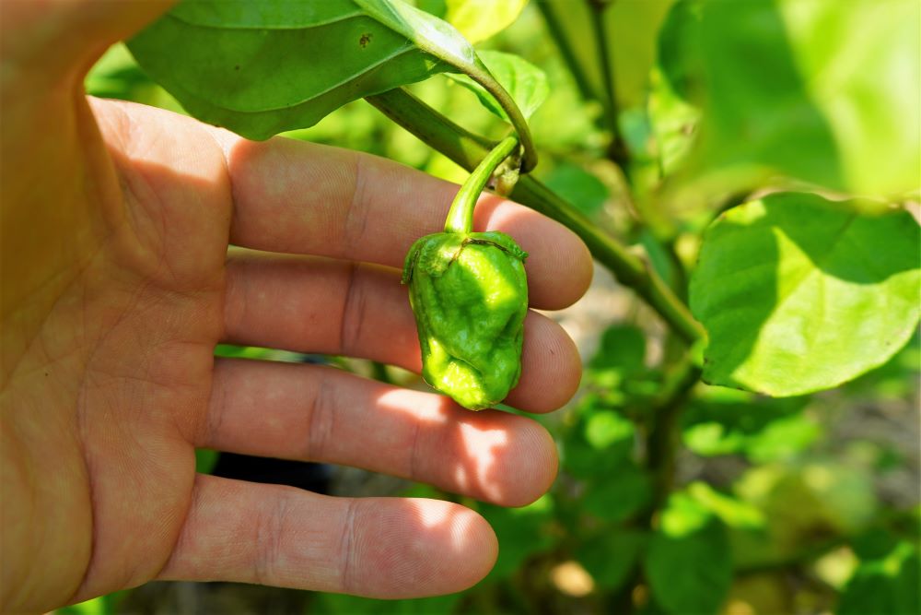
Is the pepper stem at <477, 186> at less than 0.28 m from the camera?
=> Yes.
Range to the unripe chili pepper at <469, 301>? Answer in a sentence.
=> Looking through the camera, the unripe chili pepper at <469, 301> is about 0.223 m away.
